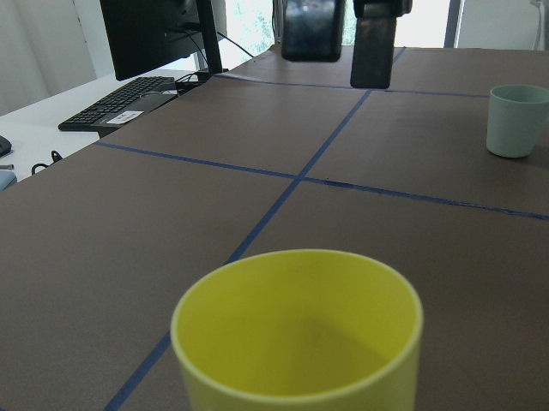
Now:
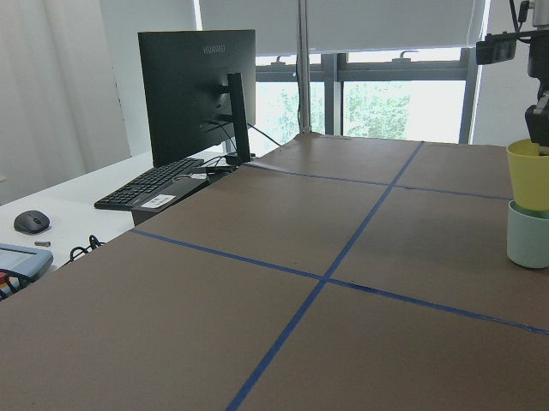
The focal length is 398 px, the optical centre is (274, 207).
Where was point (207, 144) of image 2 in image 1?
[174, 56]
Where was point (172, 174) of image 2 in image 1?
[141, 92]
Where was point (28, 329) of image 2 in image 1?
out of view
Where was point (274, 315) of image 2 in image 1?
[247, 213]
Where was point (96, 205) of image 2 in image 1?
[60, 127]
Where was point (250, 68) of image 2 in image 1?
out of view
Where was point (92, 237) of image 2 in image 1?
[54, 153]
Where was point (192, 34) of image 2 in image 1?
out of view
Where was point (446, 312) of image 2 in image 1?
[422, 201]
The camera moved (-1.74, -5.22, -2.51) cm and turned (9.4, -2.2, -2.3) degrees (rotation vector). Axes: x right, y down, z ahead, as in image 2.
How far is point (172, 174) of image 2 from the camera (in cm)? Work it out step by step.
Same point in image 1: (141, 92)
Lens distortion: small
With the camera's turn undone = (141, 92) rotated by (-9.4, 2.2, 2.3) degrees = (165, 156)
Disparity in y = 156 - 174 = -18 px
Pixels from centre = 156 - 207 = -51 px
Depth = (focal length * move down - pixels from centre * move ahead) / disparity = (398 * (-5.22) - (-51) * (-2.51)) / (-18) = (-2077.56 - 128.01) / (-18) = -2205.57 / (-18) = 122.5 cm
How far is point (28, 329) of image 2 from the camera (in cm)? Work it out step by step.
Same point in image 1: out of view, so can't triangulate
Estimated depth ~ 50.5 cm
